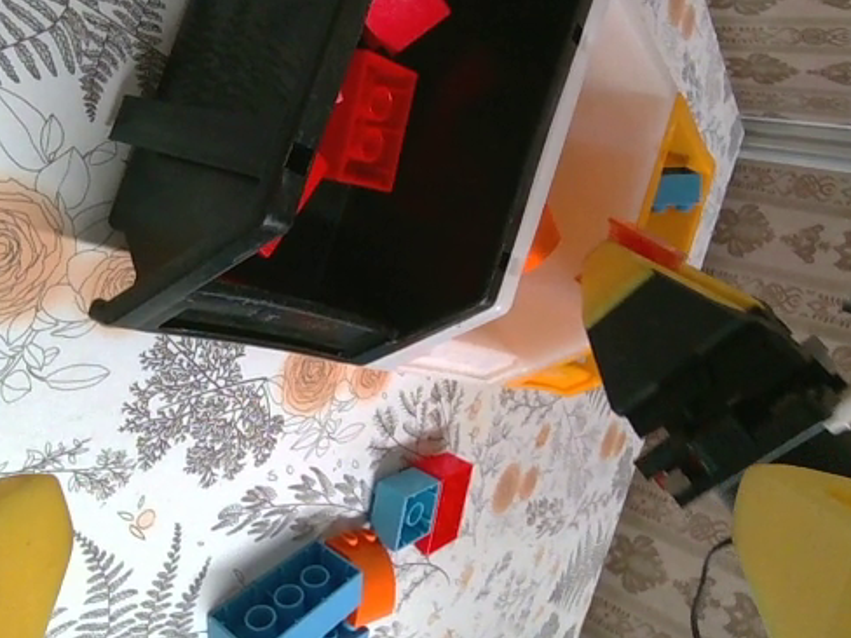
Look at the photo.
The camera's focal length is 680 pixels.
The left/right displacement of the blue lego near (403,511) relative to the tool tip is 0.6cm to the right.
Aiming the end effector at the blue lego near (403,511) requires, in the camera image, a move down.
With respect to the gripper tips, the lateral displacement of the glossy notched red brick near (445,468) is 3.0cm to the right.
